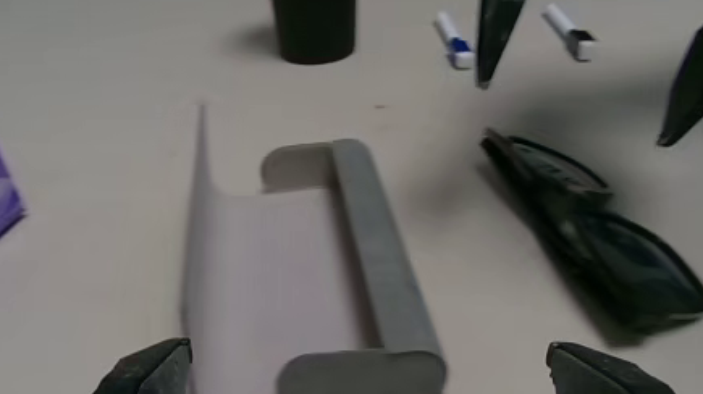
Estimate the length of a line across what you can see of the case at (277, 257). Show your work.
True size ~ 9.6 cm
Opposite edges: (184, 270), (402, 242)
Apparent size = sqrt((402 - 184)**2 + (270 - 242)**2) = 220 px
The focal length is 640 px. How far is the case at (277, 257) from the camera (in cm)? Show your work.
Depth = focal length * true size / apparent size = 640 * 9.6 / 220 = 27.9 cm
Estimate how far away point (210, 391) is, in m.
0.227
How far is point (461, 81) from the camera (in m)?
0.426
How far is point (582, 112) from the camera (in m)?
0.376
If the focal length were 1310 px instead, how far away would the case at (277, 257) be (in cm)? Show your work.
Depth = focal length * true size / apparent size = 1310 * 9.6 / 220 = 57.2 cm
